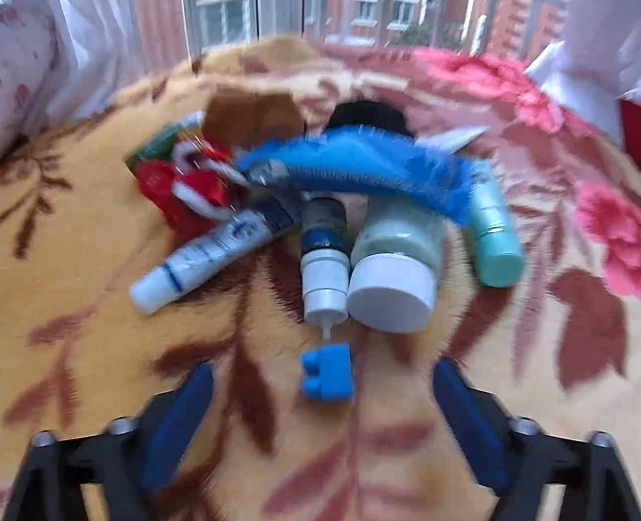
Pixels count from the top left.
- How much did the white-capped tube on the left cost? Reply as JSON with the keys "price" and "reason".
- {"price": null, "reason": "The price can't be told from the photo."}
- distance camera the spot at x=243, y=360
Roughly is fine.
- About 124 mm.
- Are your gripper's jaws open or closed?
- They are open, with a wide gap between them.
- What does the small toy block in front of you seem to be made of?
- It seems to be made of plastic.
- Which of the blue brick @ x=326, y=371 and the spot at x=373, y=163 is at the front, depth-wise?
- The blue brick @ x=326, y=371.
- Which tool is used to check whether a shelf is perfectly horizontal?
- A spirit level
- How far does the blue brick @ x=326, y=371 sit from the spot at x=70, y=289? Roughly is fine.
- About 153 mm.
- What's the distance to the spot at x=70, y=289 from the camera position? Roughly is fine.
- About 137 mm.
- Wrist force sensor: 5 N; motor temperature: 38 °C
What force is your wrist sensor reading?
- 5 N
